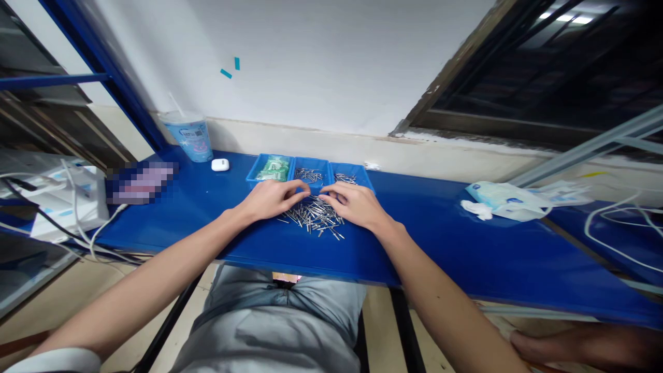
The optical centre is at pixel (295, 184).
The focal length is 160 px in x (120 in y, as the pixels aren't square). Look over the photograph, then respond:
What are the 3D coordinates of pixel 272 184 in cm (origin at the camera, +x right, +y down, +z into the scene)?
(-4.0, -0.1, 27.9)

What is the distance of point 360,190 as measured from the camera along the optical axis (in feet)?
0.926

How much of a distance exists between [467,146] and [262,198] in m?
0.595

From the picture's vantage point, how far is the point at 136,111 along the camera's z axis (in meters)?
0.425

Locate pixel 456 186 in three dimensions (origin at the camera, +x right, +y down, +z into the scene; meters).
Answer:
(0.502, 0.004, 0.511)

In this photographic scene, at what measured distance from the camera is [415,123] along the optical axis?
453 mm

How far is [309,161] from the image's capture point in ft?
1.519

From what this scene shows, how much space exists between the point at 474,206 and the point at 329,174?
381mm

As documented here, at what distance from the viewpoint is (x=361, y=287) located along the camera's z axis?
0.458 m

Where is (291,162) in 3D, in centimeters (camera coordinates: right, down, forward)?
(-1.0, -7.9, 42.7)

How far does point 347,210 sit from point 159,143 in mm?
596

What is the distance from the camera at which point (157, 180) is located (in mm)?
393

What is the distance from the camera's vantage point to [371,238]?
0.319 m

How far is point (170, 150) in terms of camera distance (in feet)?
1.696

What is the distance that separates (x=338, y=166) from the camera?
452 mm

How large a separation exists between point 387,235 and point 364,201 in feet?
0.264

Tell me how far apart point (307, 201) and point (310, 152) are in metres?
0.235

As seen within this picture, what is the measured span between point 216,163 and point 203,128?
0.374 feet
